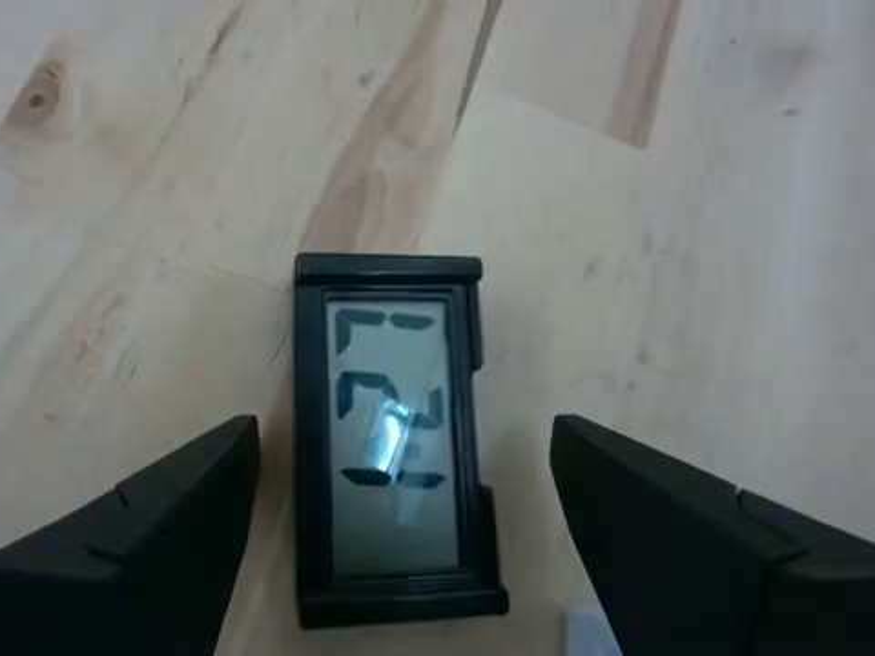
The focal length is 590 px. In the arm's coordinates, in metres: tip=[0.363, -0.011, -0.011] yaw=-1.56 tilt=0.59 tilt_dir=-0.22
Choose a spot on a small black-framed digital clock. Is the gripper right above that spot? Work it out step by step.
Small black-framed digital clock: at (396, 512)
Spot straight below the gripper: (409, 436)
Error right in the image: about -0.003 m
Error up in the image: about -0.013 m
Image right, in the arm's axes = (cos(yaw), sin(yaw)) = (cos(-1.56), sin(-1.56)) = (0.011, -1.000)
Image up, in the arm's axes = (-sin(yaw), cos(yaw)) = (1.000, 0.011)
Move = error right * image right + error up * image up = -0.003 * (0.011, -1.000) + (-0.013) * (1.000, 0.011) = (-0.013, 0.003) m
Target = tip + move = (0.363, -0.011) + (-0.013, 0.003) = (0.350, -0.008) m
Distance to move = sqrt((-0.013)^2 + 0.003^2) = 0.013 m
Lined up (within 0.02 m)? 0.013 < 0.02, so yes
